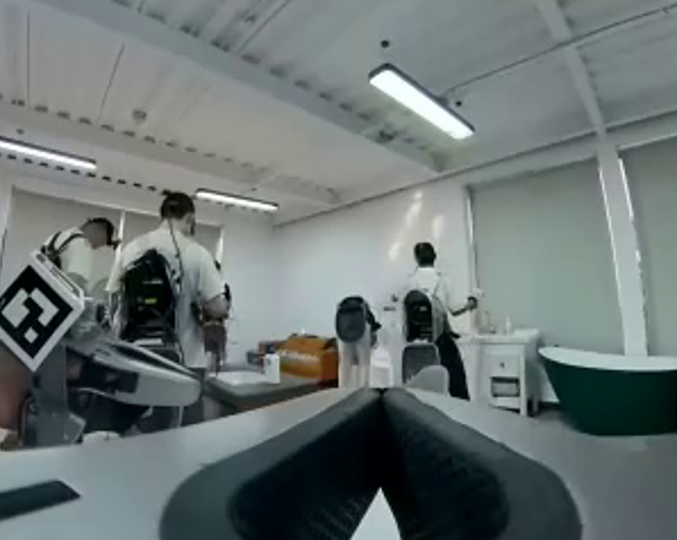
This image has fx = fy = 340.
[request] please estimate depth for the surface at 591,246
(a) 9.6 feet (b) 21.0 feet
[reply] a
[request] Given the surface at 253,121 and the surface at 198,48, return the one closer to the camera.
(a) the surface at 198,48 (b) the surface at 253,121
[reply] a
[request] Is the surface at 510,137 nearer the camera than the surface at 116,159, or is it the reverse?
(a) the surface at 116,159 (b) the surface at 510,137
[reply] b
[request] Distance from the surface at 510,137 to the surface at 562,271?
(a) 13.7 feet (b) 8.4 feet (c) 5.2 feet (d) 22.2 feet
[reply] c
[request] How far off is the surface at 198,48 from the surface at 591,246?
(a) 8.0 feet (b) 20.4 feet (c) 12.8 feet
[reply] c
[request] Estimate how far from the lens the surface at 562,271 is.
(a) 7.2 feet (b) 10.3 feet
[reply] b
